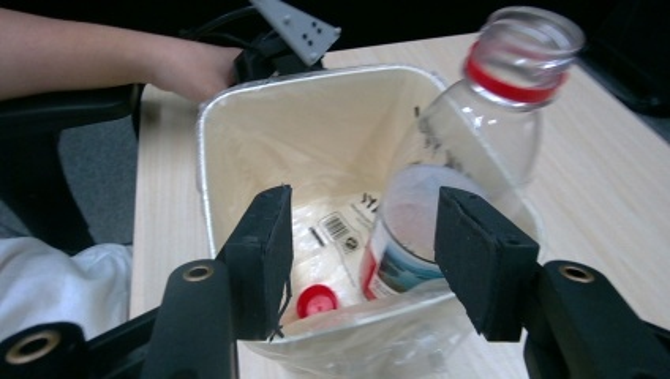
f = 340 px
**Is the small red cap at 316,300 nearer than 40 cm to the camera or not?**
Yes.

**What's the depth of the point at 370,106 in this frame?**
I'd say 25.7 cm.

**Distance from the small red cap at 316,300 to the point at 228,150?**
Roughly 13.0 cm in a straight line.

